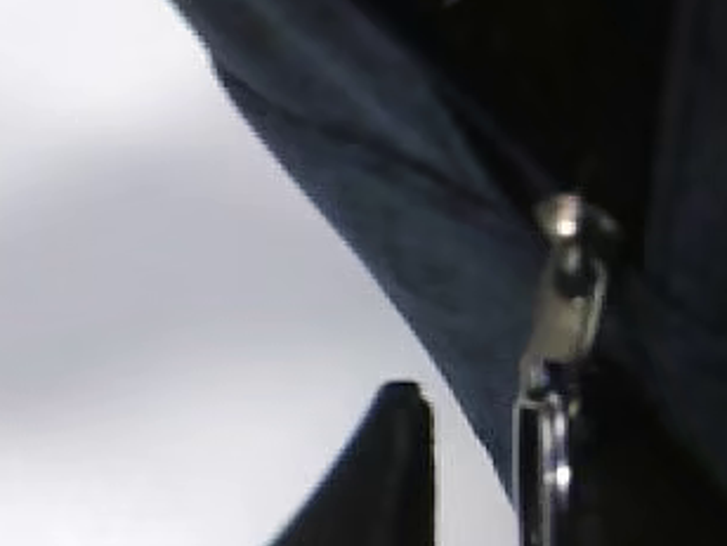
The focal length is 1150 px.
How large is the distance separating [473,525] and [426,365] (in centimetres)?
3.1

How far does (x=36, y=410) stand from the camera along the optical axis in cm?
22.0

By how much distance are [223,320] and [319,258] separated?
0.84 inches

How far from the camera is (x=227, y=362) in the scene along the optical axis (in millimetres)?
216

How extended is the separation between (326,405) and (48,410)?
5.2 cm

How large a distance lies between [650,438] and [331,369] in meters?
0.111

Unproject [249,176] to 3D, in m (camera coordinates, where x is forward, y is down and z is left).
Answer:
(0.243, -0.020, 0.023)

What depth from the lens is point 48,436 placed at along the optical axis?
8.53 inches

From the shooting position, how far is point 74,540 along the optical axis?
20.3cm

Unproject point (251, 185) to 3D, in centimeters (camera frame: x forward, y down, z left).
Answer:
(24.1, -1.8, 2.3)

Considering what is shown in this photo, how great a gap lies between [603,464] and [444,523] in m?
0.091

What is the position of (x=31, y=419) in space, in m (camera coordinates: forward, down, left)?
(0.220, 0.026, 0.059)

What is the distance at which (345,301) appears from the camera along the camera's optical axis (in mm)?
218

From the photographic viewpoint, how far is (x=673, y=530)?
87 millimetres

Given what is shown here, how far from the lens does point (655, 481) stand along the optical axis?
0.095 meters

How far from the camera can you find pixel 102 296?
233 millimetres

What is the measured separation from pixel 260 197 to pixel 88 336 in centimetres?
4.2

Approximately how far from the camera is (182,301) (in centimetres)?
22.8
